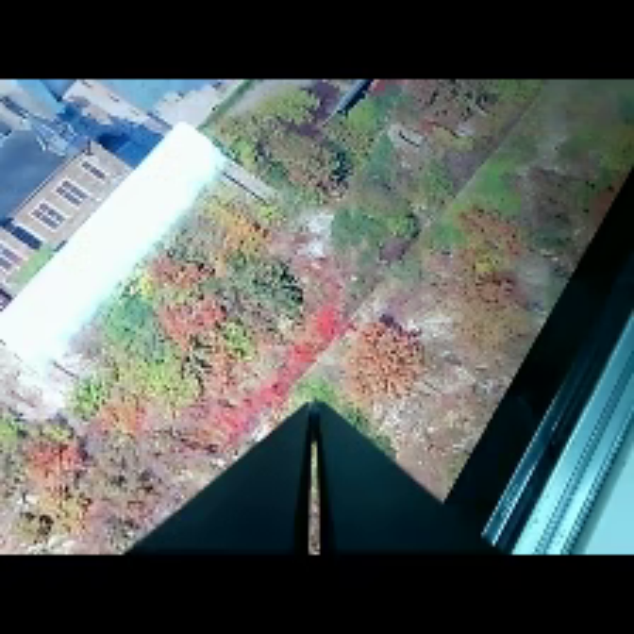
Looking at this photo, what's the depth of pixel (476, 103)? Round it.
approx. 58cm
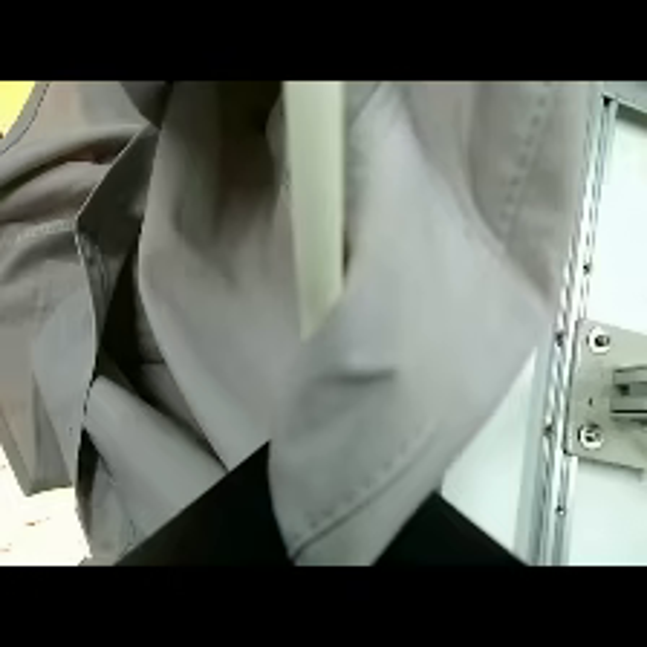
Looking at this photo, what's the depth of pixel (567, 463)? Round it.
approx. 49cm
